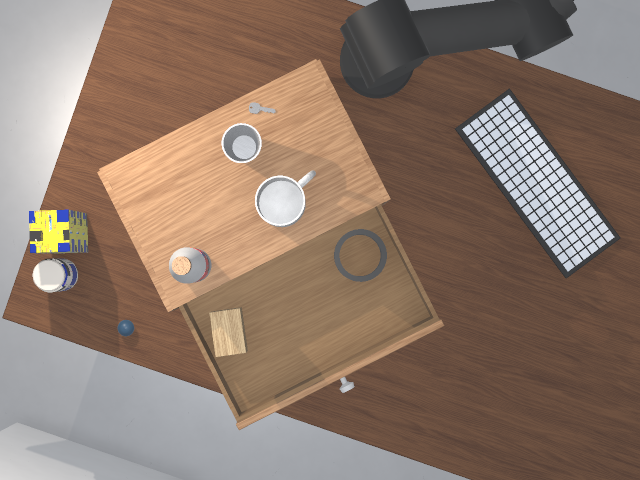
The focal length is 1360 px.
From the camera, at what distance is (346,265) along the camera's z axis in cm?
249.8

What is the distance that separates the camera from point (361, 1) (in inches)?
127.18

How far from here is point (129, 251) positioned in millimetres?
2617

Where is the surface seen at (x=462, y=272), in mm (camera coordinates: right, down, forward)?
(274, 63, 2616)

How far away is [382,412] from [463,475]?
0.645 feet

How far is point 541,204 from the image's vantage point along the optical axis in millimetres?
2605

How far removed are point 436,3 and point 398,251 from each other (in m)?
0.970

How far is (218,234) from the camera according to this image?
239.6cm

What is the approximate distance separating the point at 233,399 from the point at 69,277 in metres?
0.382

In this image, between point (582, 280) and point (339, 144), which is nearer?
point (339, 144)

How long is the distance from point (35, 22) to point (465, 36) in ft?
4.139

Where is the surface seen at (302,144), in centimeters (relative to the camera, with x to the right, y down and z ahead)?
(-3.1, -16.8, 239.9)

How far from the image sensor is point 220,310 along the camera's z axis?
2.471m

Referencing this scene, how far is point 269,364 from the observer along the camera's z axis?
2495 millimetres

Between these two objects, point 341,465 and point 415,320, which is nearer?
point 415,320

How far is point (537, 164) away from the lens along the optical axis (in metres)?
2.606

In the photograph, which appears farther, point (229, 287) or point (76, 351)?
point (76, 351)
